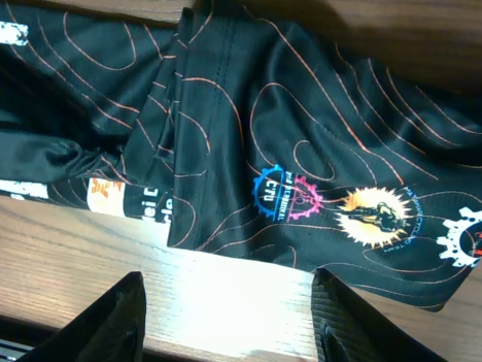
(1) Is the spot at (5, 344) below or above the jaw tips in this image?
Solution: below
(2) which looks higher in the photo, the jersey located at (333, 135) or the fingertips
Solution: the jersey located at (333, 135)
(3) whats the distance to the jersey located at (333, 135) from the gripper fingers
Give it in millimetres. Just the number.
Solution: 91
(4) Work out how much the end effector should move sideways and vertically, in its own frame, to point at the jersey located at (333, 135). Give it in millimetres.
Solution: 48 right / 24 up
